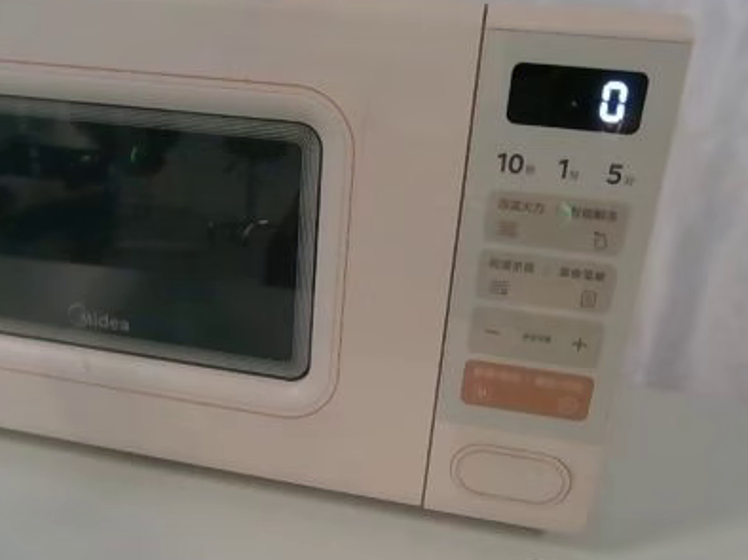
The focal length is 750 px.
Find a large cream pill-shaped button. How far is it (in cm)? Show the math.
Pixel: (485, 469)
Edge pixels: (452, 466), (568, 483)
Size in pixels = sqrt((568 - 452)^2 + (483 - 466)^2) = 117 px
Real size: about 5.7 cm
Distance = focal length * real size / size in pixels = 750 * 5.7 / 117 = 36.5 cm
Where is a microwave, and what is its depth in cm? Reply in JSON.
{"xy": [312, 238], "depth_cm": 35.0}
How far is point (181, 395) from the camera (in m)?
0.394
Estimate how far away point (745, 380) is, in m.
0.641
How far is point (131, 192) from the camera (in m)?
0.362
